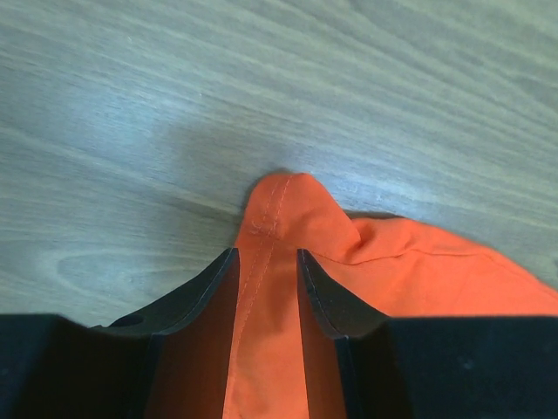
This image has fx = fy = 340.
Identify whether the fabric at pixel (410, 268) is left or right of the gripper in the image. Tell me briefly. The fabric at pixel (410, 268)? right.
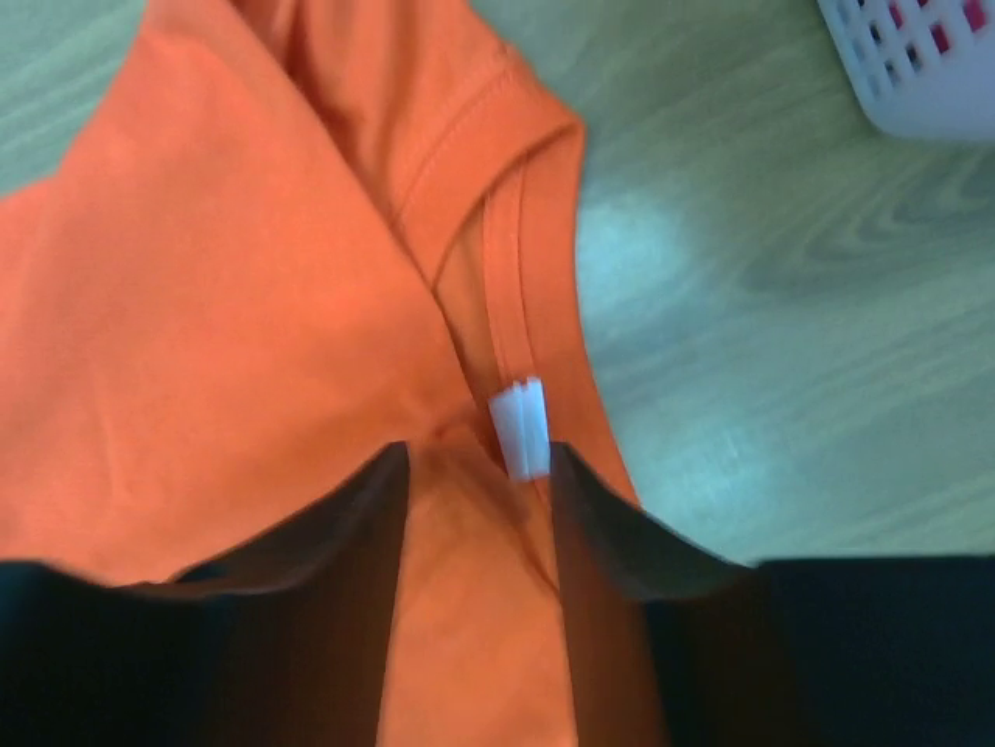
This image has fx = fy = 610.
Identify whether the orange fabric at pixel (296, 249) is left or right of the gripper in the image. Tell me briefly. The orange fabric at pixel (296, 249)? left.
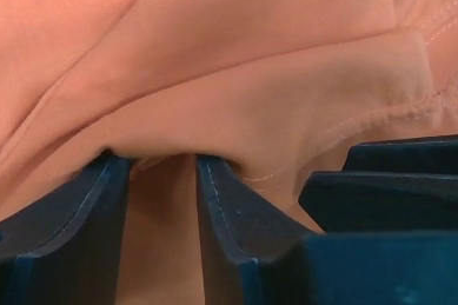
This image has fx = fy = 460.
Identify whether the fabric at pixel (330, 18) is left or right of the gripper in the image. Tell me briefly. The fabric at pixel (330, 18)? right.
